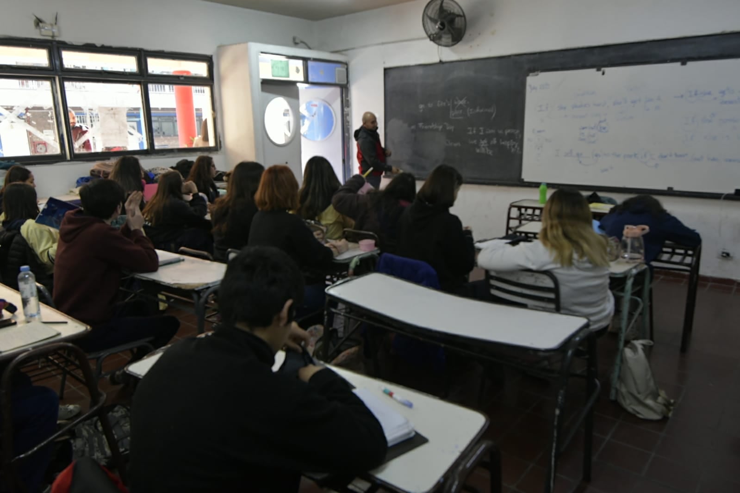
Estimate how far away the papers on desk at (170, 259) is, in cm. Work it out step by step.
Edge pixels: (158, 263), (184, 258)
Actual span ≈ 14.8 cm
Apparent span = √((184 - 158)² + (263 - 258)²) = 26 px
Focal length ≈ 500 px
Distance from the camera = focal length × actual span / apparent span = 500 × 14.8 / 26 = 284.6 cm
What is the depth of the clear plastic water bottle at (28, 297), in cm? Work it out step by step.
Edge pixels: (25, 265), (32, 322)
Actual span ≈ 22.2 cm
Apparent span = √((32 - 25)² + (322 - 265)²) = 57 px
Distance from the camera = focal length × actual span / apparent span = 500 × 22.2 / 57 = 194.7 cm
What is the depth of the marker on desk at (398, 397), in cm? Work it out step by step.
Edge pixels: (382, 389), (413, 407)
Actual span ≈ 9.5 cm
Apparent span = √((413 - 382)² + (407 - 389)²) = 36 px
Distance from the camera = focal length × actual span / apparent span = 500 × 9.5 / 36 = 131.9 cm
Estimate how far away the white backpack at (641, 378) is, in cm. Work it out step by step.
Edge pixels: (630, 341), (658, 420)
Actual span ≈ 40.1 cm
Apparent span = √((658 - 630)² + (420 - 341)²) = 84 px
Distance from the camera = focal length × actual span / apparent span = 500 × 40.1 / 84 = 238.7 cm
